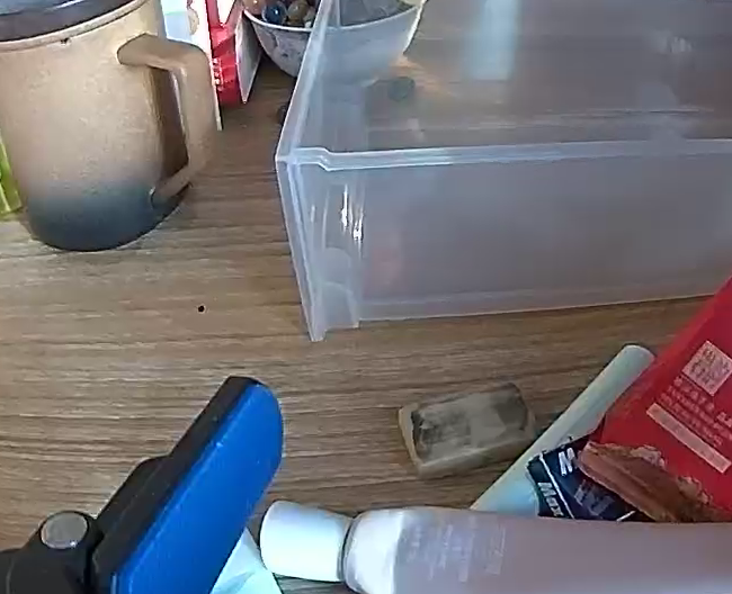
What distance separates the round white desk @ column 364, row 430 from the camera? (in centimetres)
I can't find the round white desk in this picture.
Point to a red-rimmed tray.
No red-rimmed tray in view, so I can't say.
